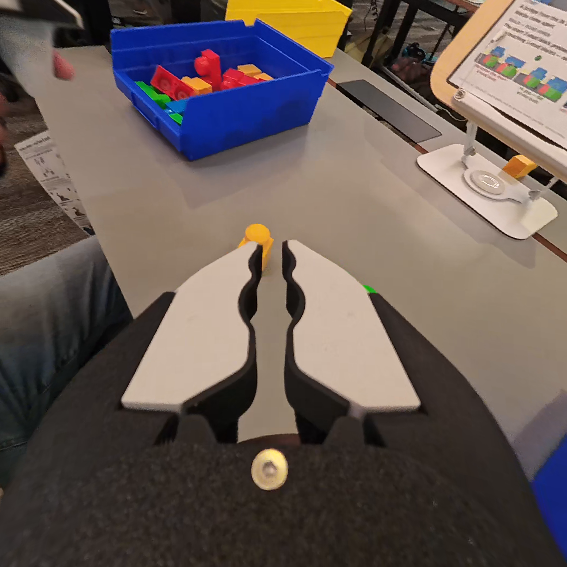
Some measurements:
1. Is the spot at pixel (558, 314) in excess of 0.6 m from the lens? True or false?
False.
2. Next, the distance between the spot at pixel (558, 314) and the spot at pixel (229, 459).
Approx. 0.518 m.
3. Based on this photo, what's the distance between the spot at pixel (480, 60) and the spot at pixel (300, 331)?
Approx. 0.553 m.
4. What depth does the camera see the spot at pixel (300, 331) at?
Approx. 0.082 m.
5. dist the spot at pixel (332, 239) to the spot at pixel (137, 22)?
Approx. 2.835 m.
